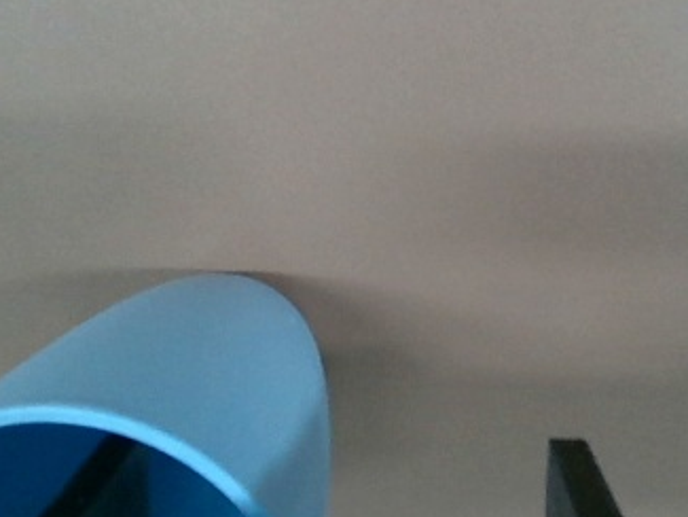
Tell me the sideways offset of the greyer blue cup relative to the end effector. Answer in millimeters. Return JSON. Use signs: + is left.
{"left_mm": 29}
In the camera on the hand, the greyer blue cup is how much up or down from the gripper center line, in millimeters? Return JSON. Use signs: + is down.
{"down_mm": -23}
